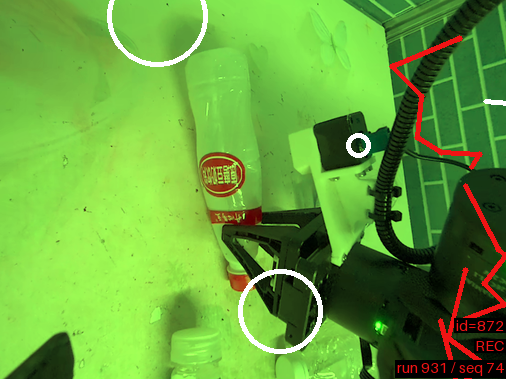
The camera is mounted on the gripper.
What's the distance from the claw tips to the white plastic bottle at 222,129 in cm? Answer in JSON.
{"value_cm": 18.3}
